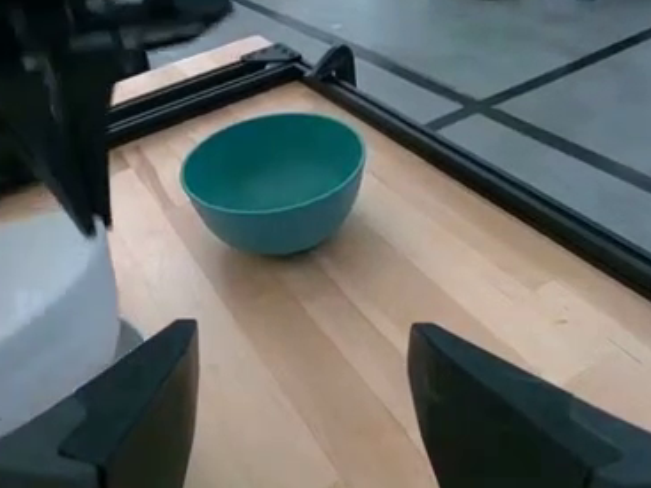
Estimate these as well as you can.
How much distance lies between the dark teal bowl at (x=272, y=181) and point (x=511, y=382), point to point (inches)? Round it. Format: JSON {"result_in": 18}
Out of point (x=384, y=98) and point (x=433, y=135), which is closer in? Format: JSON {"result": "point (x=433, y=135)"}
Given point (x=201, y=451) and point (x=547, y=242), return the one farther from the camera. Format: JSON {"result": "point (x=547, y=242)"}
